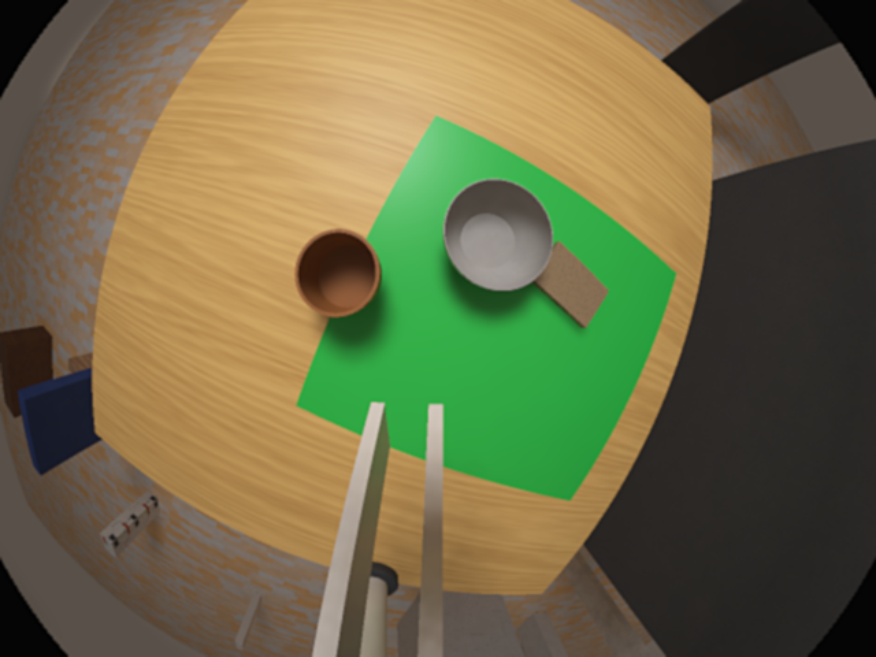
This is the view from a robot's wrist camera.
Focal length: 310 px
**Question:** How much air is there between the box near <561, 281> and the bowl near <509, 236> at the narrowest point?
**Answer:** Approx. 1.7 cm.

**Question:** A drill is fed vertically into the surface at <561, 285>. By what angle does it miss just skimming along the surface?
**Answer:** Approx. 90 deg.

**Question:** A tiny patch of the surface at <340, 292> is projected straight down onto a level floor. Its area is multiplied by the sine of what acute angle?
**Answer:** Approx. 90 deg.

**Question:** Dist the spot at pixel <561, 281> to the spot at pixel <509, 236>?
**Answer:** Approx. 8.4 cm.

